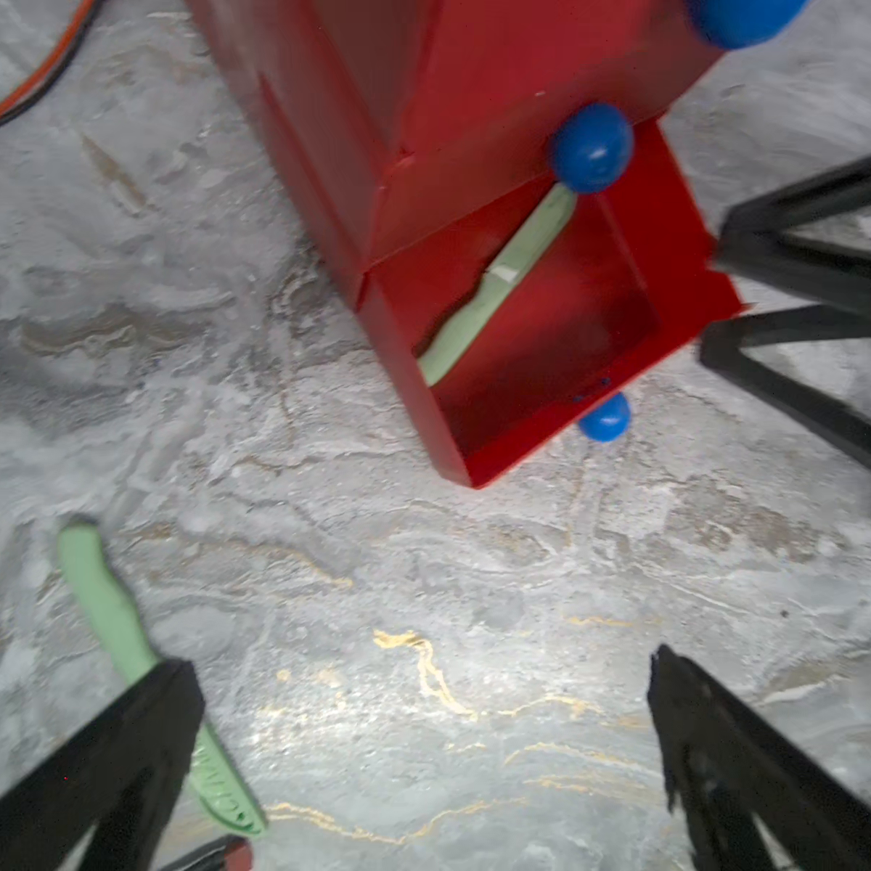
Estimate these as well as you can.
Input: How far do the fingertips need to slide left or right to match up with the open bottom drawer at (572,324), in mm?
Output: 91 mm right.
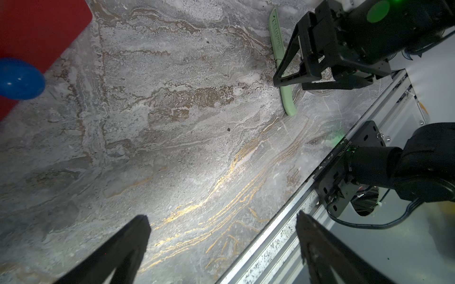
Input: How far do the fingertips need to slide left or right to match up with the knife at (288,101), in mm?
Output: 104 mm right.
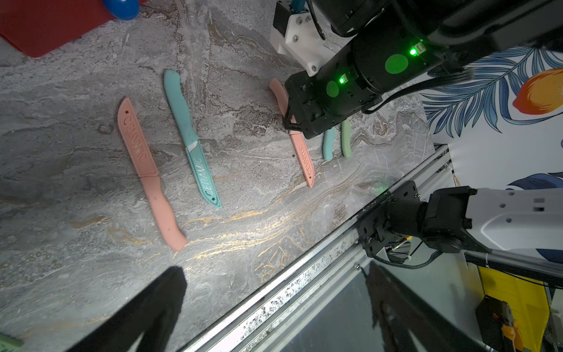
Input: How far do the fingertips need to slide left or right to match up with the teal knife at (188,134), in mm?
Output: 108 mm left.
